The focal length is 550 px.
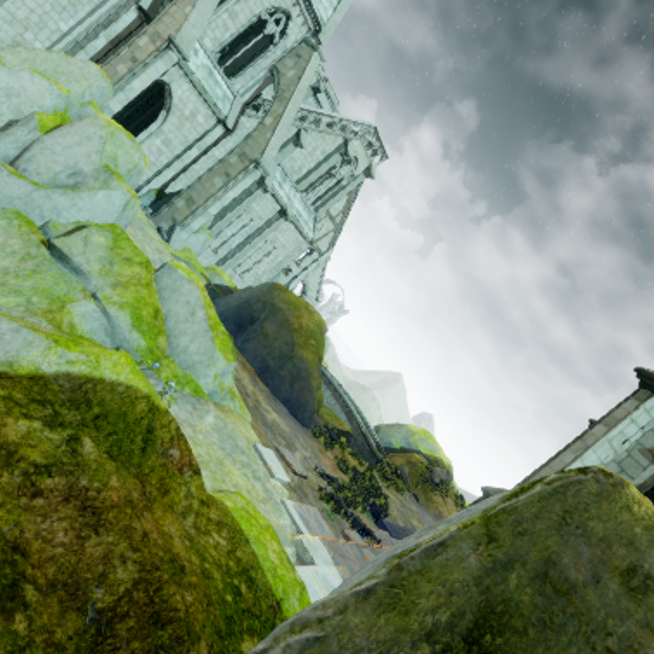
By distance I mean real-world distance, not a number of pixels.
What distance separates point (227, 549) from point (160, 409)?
1.21 meters

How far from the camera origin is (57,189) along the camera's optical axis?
14.9 m

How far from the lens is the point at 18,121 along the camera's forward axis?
16.1 meters

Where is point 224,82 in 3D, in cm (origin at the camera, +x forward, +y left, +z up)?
(2667, 509, 1206)

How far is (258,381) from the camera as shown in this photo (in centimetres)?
2138

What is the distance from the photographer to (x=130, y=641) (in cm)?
305

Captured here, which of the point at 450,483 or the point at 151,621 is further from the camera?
the point at 450,483

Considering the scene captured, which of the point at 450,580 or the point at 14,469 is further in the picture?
the point at 14,469

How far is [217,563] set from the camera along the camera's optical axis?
4.10m

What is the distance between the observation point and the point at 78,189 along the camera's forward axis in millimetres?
15041

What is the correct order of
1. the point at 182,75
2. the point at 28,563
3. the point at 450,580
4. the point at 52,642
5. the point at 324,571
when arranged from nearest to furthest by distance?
1. the point at 450,580
2. the point at 52,642
3. the point at 28,563
4. the point at 324,571
5. the point at 182,75

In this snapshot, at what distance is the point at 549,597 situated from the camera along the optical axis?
184 centimetres

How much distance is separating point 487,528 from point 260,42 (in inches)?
1242

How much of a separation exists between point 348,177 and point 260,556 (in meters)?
35.2

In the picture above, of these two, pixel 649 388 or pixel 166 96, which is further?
pixel 166 96

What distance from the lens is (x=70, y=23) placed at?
2171 centimetres

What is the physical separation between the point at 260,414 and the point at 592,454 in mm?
9890

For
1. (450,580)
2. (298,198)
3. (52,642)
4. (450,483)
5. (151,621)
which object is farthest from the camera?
(450,483)

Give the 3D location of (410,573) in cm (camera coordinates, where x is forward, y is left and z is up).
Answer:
(180, -26, -78)

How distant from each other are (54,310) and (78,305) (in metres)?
0.60

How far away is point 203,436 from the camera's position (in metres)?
11.8

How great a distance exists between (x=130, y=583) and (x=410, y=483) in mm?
35065

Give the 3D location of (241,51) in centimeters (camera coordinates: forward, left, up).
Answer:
(2631, 419, 1344)
